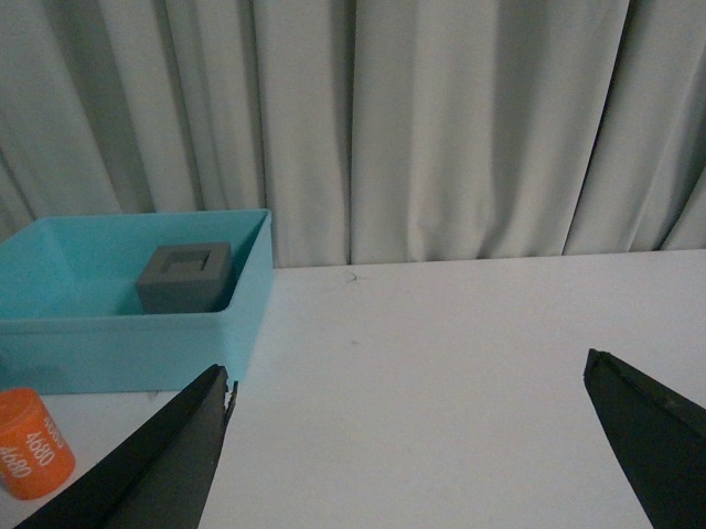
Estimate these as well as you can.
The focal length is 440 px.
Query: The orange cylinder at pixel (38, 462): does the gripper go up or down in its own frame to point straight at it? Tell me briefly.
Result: You'd move down.
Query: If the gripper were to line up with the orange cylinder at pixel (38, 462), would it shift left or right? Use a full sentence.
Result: From the hand's current position, the orange cylinder at pixel (38, 462) is to the left.
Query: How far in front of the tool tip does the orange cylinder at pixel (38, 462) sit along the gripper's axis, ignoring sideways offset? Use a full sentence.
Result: The gripper's remaining advance to be level with the orange cylinder at pixel (38, 462) is 143 millimeters.
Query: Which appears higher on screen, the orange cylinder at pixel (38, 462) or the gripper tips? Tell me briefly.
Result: The gripper tips are higher in the picture.
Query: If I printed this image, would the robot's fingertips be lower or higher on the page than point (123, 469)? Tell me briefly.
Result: In the image, the robot's fingertips appear higher than point (123, 469).
